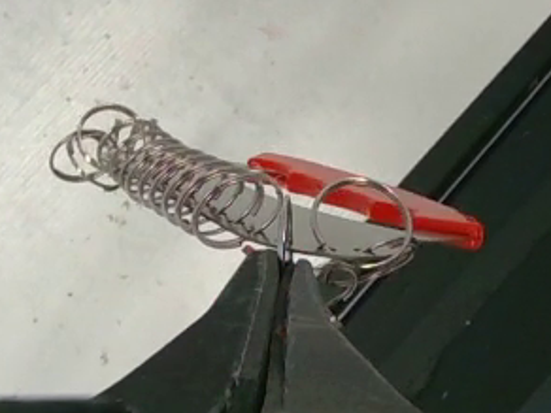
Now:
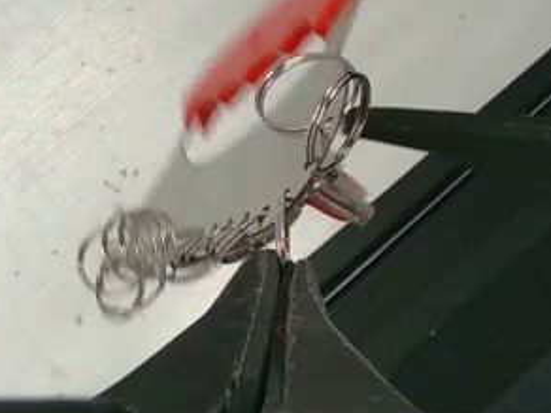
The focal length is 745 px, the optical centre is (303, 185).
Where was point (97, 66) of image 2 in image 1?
[82, 100]
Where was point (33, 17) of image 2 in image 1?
[10, 60]
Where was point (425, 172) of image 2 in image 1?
[438, 159]
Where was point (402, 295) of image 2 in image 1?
[431, 288]
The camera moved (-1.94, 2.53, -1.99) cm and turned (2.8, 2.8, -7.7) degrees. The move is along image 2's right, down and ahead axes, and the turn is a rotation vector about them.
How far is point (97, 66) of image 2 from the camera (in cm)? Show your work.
Same point in image 1: (82, 100)
Lens distortion: small
Without the rotation = (82, 100) rotated by (-2.8, -2.8, 7.7) degrees = (54, 104)
Disparity in x = 54 - 97 = -43 px
Pixels from centre = 54 - 303 = -249 px
Depth = (focal length * move right - pixels from centre * move ahead) / disparity = (745 * (-1.94) - (-249) * (-1.99)) / (-43) = (-1445.3 - 495.51) / (-43) = -1940.81 / (-43) = 45.1 cm
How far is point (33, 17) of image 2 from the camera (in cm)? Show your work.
Same point in image 1: (10, 60)
Lens distortion: small
Without the rotation = (10, 60) rotated by (-2.8, -2.8, 7.7) degrees = (-13, 54)
Disparity in x = -13 - 33 = -46 px
Pixels from centre = -13 - 303 = -316 px
Depth = (focal length * move right - pixels from centre * move ahead) / disparity = (745 * (-1.94) - (-316) * (-1.99)) / (-46) = (-1445.3 - 628.84) / (-46) = -2074.14 / (-46) = 45.1 cm
